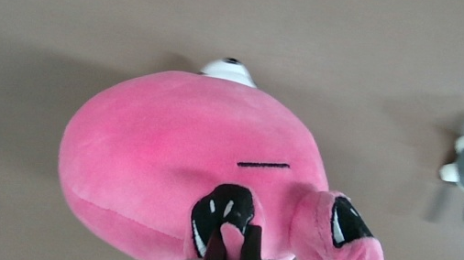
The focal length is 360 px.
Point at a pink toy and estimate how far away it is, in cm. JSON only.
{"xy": [173, 156], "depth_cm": 19.2}
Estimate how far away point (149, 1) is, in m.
0.480
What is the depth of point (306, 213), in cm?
18.2
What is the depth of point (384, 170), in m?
0.713
